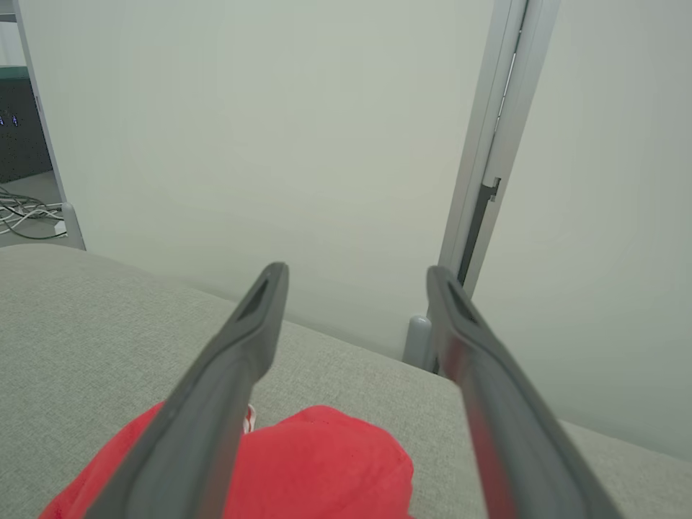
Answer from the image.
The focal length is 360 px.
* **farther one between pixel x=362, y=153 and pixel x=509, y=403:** Pixel x=362, y=153.
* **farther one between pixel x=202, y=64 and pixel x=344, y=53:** Pixel x=202, y=64.
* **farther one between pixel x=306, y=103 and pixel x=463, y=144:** Pixel x=306, y=103.
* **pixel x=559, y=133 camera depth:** 420 mm.
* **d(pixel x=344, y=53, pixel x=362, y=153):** 140 mm.
